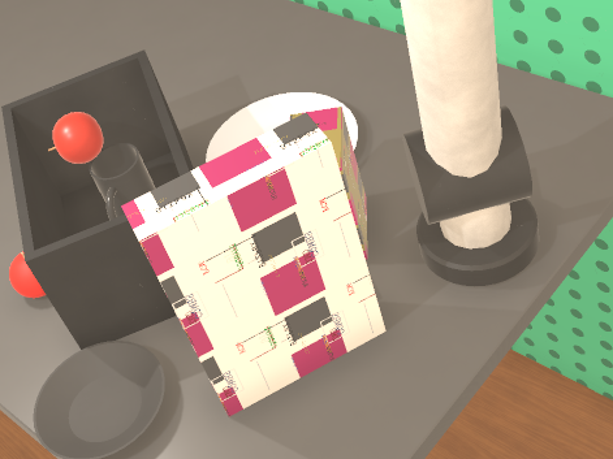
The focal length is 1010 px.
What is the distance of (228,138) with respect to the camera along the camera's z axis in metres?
1.389

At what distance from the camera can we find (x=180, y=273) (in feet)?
3.072

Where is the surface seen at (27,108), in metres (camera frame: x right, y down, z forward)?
(-0.361, -0.157, 1.291)

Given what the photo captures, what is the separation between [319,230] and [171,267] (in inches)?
5.97

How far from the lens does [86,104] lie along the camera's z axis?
1315 millimetres

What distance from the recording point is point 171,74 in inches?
60.70

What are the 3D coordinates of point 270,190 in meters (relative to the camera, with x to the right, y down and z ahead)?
(-0.033, -0.036, 0.923)

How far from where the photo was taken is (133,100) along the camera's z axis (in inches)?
52.55

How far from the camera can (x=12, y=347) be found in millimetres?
1235

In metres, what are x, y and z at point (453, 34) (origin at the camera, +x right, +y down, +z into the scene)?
(0.126, -0.167, 0.866)

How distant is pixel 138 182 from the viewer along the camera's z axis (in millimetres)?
1276

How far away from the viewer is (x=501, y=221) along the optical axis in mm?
1117

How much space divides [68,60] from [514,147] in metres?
0.870

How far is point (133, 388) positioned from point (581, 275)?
83.6 cm

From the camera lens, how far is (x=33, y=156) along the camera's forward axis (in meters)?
1.308

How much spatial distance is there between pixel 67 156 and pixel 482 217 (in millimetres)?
519
